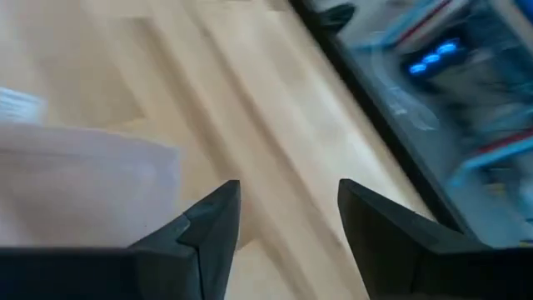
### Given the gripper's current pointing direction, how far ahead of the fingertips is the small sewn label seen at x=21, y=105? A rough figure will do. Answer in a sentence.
The approach depth from the fingertips to the small sewn label seen at x=21, y=105 is about 0.04 m.

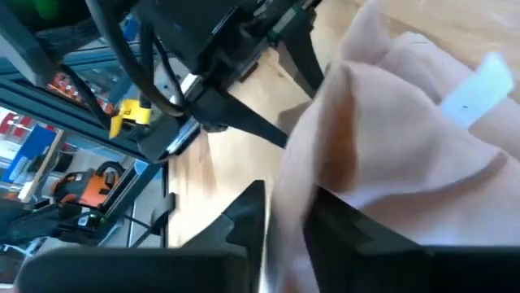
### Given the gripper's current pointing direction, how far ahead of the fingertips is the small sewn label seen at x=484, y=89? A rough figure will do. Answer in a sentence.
The approach depth from the fingertips to the small sewn label seen at x=484, y=89 is about 0.04 m.

